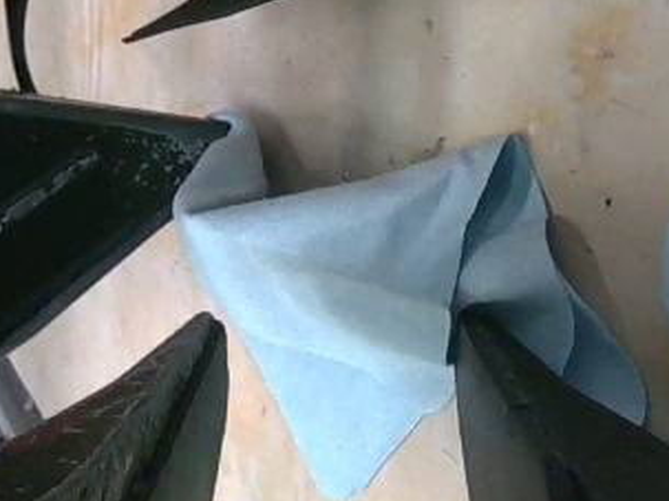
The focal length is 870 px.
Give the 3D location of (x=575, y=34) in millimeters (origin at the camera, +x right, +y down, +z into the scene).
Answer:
(37, -33, 129)

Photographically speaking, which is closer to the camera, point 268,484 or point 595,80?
point 595,80

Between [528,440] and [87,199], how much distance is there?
0.14 metres

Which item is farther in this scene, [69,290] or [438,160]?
[69,290]

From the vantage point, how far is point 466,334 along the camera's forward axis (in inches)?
5.35

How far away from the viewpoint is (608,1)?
0.12 m

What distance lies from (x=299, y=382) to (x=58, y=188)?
0.07 meters

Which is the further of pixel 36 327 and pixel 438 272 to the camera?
pixel 36 327

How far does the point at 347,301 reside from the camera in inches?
6.06

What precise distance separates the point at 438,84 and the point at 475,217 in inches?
1.20

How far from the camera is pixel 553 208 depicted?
0.445ft

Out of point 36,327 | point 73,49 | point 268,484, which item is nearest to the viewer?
point 36,327

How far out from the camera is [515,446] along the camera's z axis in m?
0.10

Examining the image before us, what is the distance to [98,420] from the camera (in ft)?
0.32

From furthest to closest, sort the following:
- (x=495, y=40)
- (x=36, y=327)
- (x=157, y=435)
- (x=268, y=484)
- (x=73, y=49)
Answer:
1. (x=73, y=49)
2. (x=268, y=484)
3. (x=36, y=327)
4. (x=495, y=40)
5. (x=157, y=435)

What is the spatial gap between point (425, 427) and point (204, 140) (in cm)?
9.0

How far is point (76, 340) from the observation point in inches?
15.13

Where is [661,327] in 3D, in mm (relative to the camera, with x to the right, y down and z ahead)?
(46, 11, 121)

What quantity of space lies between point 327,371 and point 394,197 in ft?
0.13

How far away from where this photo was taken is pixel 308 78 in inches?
7.79

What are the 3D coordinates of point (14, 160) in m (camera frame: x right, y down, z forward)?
(-0.072, -0.020, 0.196)

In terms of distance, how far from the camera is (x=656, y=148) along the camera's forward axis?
118 mm
